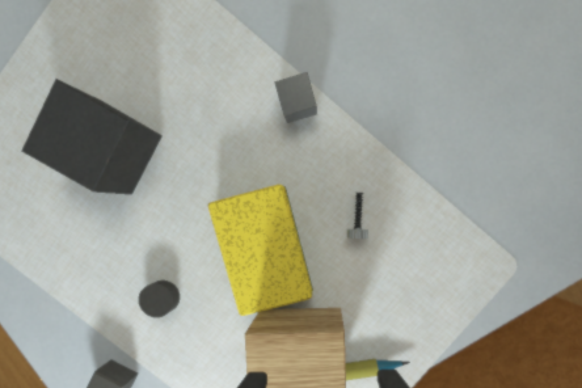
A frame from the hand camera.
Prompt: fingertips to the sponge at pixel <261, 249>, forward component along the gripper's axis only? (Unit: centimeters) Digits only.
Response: 19.9

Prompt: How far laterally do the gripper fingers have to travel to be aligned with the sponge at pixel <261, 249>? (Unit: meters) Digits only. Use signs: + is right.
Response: -0.050

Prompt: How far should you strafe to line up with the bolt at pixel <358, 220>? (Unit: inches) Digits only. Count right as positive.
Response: 1.3

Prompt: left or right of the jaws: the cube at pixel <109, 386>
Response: left

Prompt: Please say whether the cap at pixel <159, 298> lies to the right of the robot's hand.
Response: no

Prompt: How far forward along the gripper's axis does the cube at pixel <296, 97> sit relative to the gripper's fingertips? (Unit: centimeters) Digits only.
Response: 20.2

